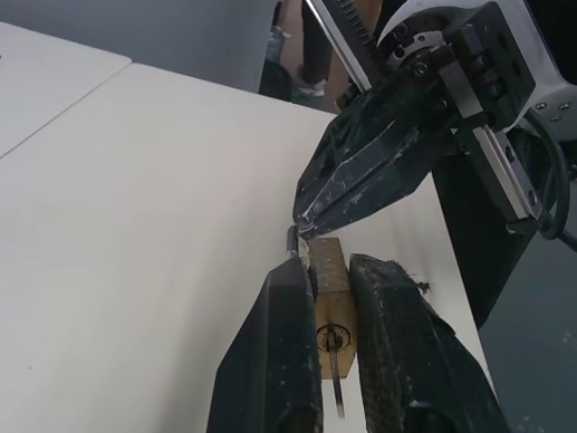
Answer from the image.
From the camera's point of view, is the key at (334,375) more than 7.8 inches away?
No.
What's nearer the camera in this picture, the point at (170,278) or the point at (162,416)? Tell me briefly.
Closer: the point at (162,416)
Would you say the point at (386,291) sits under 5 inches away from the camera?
Yes.
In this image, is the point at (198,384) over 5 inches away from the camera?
Yes.
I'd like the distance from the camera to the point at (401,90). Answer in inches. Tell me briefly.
Looks like 5.7 inches.
